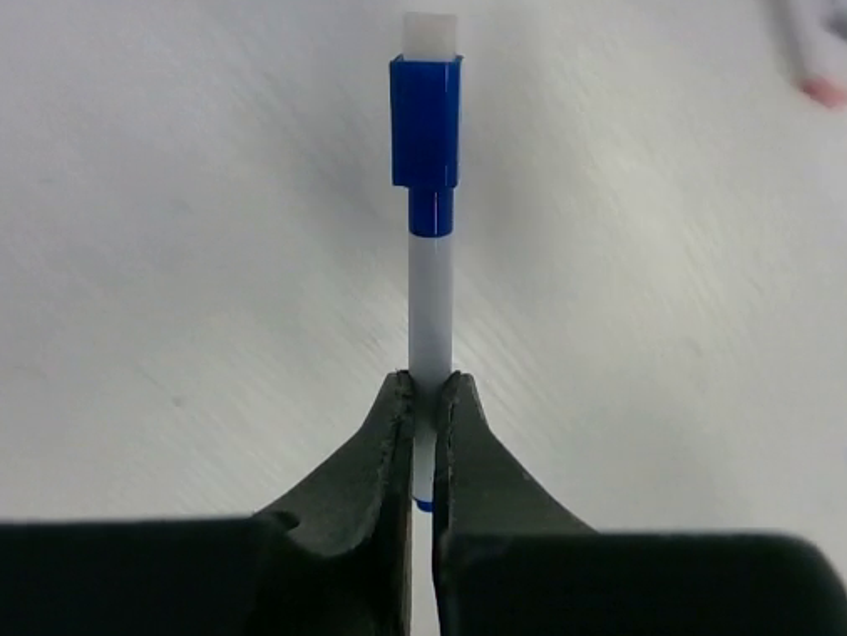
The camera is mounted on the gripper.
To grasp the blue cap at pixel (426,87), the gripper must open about 12 millimeters.
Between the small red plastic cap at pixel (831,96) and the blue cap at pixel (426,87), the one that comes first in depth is the blue cap.
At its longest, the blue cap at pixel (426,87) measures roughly 31 millimeters.
